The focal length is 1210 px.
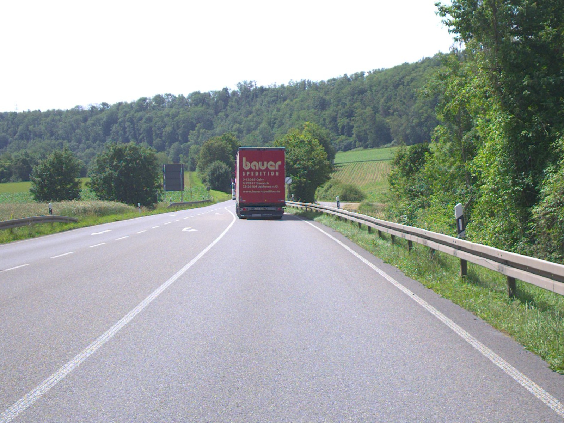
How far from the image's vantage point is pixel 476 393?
9198 millimetres

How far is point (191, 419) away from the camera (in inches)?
322

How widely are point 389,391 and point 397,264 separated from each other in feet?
53.9

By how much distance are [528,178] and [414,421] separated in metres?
23.1

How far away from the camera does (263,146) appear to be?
6513 cm

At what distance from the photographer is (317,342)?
1232cm

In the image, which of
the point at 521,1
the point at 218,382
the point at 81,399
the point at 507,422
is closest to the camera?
the point at 507,422

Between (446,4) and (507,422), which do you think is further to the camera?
(446,4)

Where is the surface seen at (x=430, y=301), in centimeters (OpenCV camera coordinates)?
(209, 125, 1697)

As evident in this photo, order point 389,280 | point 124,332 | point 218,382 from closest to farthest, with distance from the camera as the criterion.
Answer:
point 218,382, point 124,332, point 389,280

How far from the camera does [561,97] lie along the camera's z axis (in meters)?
29.7

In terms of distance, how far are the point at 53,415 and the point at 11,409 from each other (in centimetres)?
44

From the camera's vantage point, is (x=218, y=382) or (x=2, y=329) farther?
(x=2, y=329)

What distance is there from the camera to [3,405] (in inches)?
339

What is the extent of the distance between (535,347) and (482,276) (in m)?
7.61

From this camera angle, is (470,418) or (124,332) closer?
(470,418)

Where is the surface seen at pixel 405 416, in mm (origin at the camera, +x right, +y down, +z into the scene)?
(857, 1406, 8333)

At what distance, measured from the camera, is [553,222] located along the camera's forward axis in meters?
27.7

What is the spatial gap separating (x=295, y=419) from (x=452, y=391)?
163cm

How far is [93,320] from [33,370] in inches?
156

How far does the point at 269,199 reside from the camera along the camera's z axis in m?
65.0

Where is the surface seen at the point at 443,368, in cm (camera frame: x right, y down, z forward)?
(141, 136, 1055)

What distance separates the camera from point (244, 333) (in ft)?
42.8
